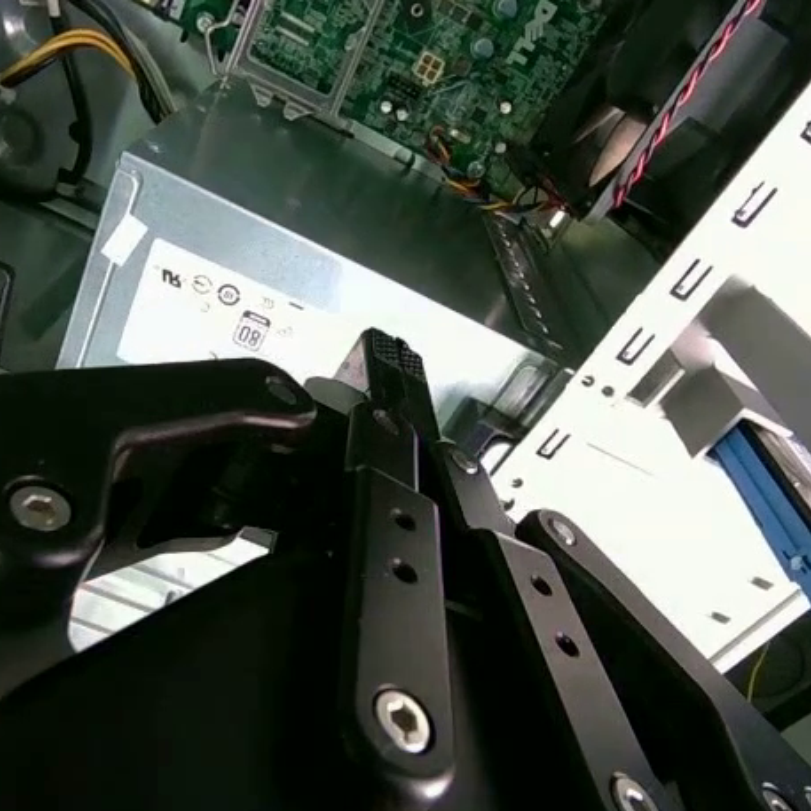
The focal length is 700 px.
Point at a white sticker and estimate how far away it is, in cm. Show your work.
Pixel: (132, 229)
Edge pixels: (111, 259), (138, 219)
Apparent span = sqrt((138 - 111)**2 + (259 - 219)**2) = 48 px
Real span ~ 1.4 cm
Distance = focal length * real span / apparent span = 700 * 1.4 / 48 = 20.4 cm
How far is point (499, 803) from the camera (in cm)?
6.9
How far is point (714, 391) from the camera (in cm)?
37.0
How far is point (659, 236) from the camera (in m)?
0.18
